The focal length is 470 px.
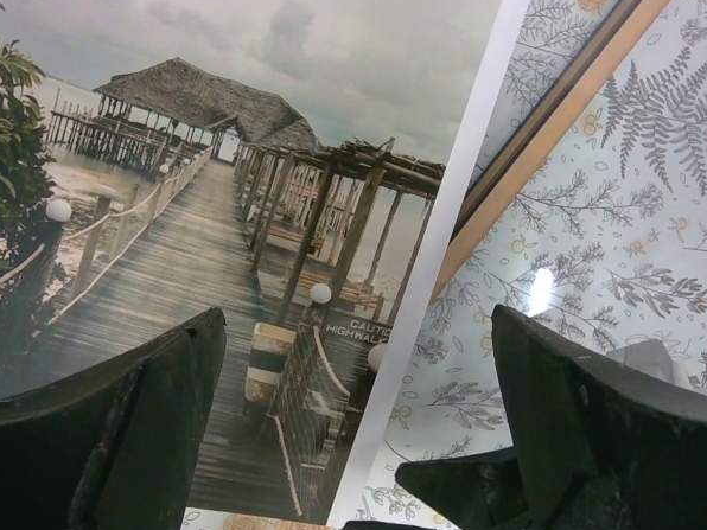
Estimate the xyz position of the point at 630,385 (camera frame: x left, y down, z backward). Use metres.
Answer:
(-0.051, 0.022, -0.084)

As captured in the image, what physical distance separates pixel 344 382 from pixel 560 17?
10.64 inches

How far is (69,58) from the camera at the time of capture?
237mm

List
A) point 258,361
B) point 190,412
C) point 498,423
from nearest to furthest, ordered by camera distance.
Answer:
point 190,412, point 258,361, point 498,423

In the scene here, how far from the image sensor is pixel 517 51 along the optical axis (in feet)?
0.96

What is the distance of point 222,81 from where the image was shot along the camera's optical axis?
248 mm

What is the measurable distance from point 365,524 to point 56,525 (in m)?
0.20

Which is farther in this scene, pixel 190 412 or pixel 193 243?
pixel 193 243

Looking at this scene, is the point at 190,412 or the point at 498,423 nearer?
the point at 190,412

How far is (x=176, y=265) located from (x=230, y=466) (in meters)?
0.12

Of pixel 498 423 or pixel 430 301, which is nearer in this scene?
pixel 430 301

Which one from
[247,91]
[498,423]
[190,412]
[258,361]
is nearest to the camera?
[190,412]

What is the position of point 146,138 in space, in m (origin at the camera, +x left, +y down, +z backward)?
(0.109, -0.067, -0.245)

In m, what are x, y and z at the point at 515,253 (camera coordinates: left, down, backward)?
(-0.110, -0.008, -0.313)

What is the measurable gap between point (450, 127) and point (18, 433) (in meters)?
0.26

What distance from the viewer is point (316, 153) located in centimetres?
26.1

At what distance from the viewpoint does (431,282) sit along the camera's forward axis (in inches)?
11.06

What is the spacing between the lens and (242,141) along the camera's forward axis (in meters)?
0.25

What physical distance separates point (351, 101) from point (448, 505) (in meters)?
0.24

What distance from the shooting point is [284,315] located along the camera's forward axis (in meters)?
0.27

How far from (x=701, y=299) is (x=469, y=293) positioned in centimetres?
19.5

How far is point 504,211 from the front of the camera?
0.29m

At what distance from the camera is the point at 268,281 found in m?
0.27
